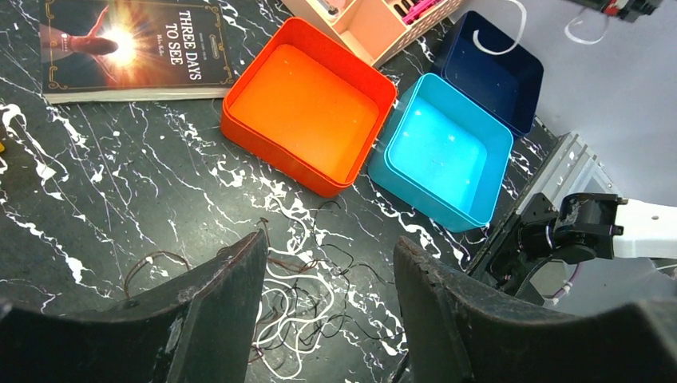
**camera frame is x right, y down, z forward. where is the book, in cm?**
(-24.8, -17.8, 42.0)

